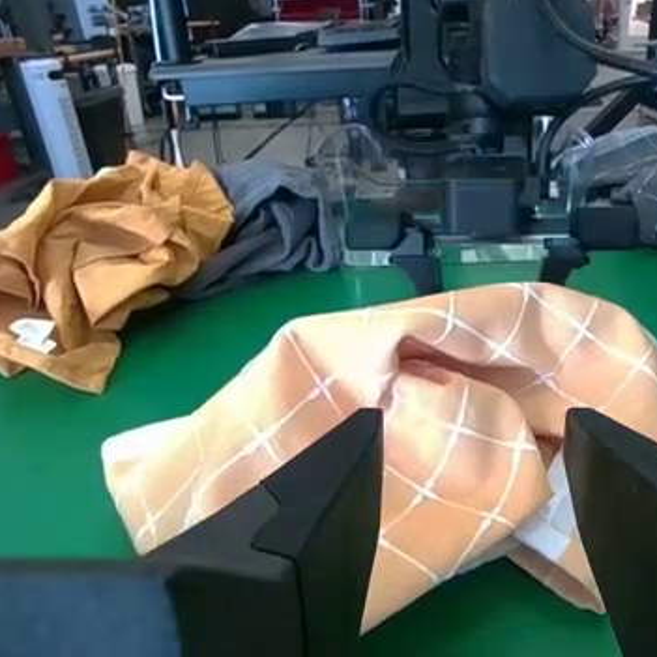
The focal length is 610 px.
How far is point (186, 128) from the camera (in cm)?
119.1
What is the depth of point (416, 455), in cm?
20.9
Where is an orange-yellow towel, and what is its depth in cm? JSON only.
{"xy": [113, 236], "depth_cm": 47.7}
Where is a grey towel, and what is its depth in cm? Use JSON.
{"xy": [285, 238], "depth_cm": 55.3}
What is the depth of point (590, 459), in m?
0.09
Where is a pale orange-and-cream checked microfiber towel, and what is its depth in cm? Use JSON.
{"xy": [476, 360], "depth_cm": 21.7}
